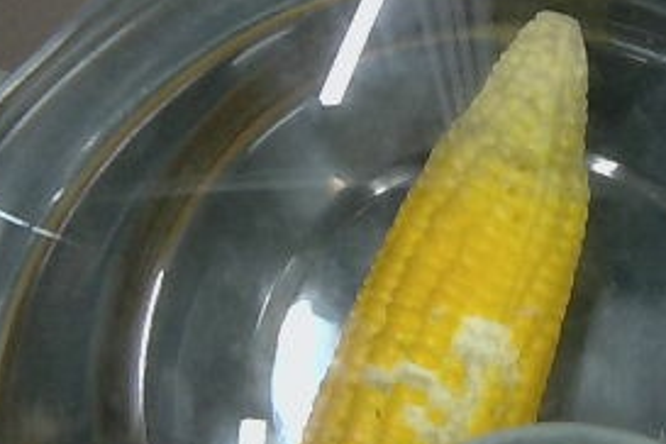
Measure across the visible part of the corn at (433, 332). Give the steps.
Real span: about 4.5 cm
Edge pixels: (357, 300), (548, 381)
Span in pixels = sqrt((548 - 357)^2 + (381 - 300)^2) = 207 px
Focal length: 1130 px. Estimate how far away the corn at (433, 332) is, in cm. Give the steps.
Depth = focal length * real span / span in pixels = 1130 * 4.5 / 207 = 24.6 cm
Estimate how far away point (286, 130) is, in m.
0.267
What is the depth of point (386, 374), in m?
0.238
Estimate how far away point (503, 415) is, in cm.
24.2
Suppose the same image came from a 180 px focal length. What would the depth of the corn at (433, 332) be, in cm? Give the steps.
Depth = focal length * real span / span in pixels = 180 * 4.5 / 207 = 3.9 cm
